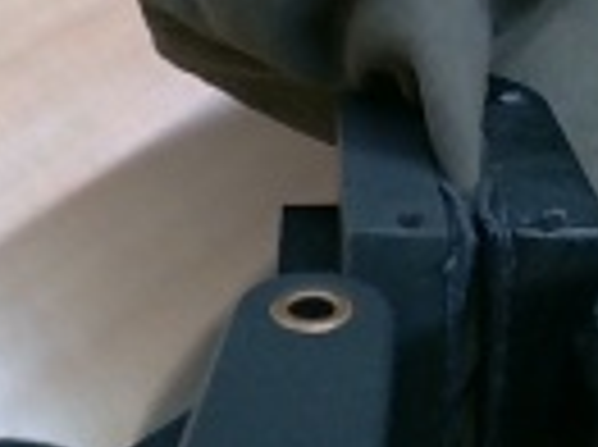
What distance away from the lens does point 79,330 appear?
0.678 feet

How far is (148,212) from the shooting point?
8.67 inches

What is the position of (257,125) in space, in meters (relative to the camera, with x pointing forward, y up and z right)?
(0.235, 0.024, -0.009)

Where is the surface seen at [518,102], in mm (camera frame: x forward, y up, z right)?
(101, 13, 23)

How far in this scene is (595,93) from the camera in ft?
0.383

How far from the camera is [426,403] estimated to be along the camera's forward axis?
84mm

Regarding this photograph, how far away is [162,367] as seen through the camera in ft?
0.680

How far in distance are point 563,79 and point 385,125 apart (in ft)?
0.098

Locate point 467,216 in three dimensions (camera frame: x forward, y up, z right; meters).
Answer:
(0.085, 0.001, 0.015)

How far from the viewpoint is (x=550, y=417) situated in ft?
0.275

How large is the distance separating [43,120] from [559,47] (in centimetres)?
14.2

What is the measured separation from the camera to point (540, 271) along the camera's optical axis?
0.080m

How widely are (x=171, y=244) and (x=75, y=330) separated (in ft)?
0.089

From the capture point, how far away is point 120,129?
0.744ft

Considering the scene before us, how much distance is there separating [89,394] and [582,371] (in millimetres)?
139

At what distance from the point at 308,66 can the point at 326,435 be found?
0.048m

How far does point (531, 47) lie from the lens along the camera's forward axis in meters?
0.110

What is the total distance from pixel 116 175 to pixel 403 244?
15.0 centimetres
